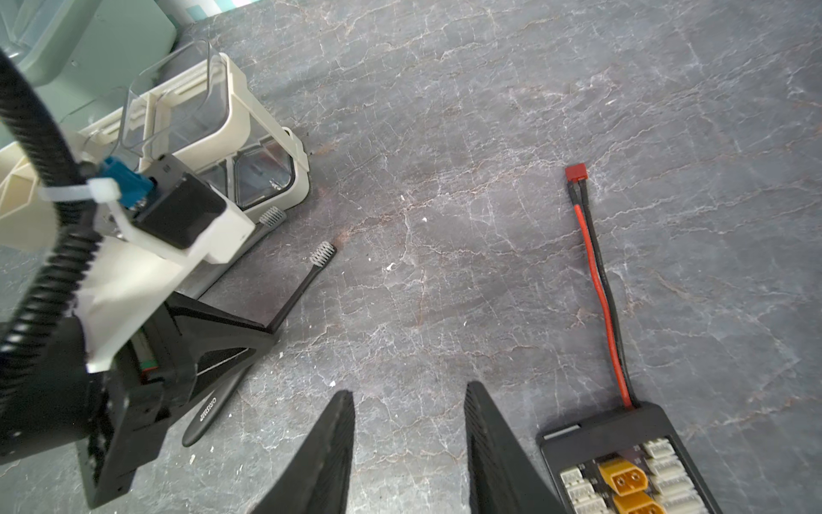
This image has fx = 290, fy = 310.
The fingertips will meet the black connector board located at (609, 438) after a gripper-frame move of 4.4 inches right, 2.7 inches down and 1.4 inches forward.
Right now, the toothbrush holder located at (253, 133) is 8.6 inches from the gripper tips.
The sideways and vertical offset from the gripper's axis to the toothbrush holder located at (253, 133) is 4.7 inches left and 2.5 inches up.
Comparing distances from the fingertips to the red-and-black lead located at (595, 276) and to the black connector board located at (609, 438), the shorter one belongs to the black connector board.
